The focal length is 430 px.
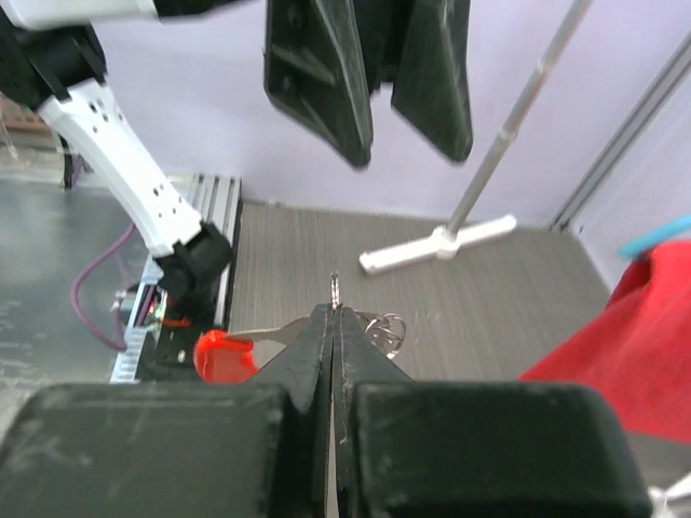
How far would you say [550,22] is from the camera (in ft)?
2.160

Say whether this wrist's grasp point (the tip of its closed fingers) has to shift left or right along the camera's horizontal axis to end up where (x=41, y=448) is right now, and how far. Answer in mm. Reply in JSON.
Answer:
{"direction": "left", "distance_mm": 20}

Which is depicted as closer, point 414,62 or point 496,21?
point 414,62

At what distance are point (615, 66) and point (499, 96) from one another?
7.75 inches

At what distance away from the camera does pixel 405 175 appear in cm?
85.7

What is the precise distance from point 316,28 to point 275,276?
54.0cm

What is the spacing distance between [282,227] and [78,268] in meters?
0.330

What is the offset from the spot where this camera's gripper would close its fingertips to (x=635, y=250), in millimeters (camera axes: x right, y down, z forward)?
(233, -28, 178)

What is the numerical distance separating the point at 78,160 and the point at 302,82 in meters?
0.717

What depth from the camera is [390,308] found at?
691 mm

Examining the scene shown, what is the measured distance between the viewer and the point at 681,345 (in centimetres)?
36.7

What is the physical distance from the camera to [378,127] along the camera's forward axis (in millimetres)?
775

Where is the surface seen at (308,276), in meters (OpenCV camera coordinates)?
(-0.052, 0.022, 0.705)

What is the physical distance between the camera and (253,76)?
0.691 m

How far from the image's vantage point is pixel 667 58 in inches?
28.10

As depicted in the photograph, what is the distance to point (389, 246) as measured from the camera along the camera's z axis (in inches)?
31.05

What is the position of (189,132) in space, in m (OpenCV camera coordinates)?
(-0.270, -0.236, 0.758)

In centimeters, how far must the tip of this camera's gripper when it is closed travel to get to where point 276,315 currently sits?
50.7

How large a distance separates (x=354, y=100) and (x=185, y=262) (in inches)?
15.45

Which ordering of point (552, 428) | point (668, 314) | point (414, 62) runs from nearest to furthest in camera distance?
1. point (552, 428)
2. point (414, 62)
3. point (668, 314)

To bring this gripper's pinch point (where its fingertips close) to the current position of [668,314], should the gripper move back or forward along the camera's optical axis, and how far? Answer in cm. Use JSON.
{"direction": "forward", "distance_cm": 18.8}

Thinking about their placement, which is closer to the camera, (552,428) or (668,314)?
(552,428)

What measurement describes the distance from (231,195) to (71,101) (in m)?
0.397

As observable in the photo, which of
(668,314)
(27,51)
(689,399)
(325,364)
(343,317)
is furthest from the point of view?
(689,399)

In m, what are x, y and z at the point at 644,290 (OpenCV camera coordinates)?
(0.244, 0.022, 0.336)

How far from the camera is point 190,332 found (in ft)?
1.916

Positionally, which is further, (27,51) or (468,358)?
(468,358)
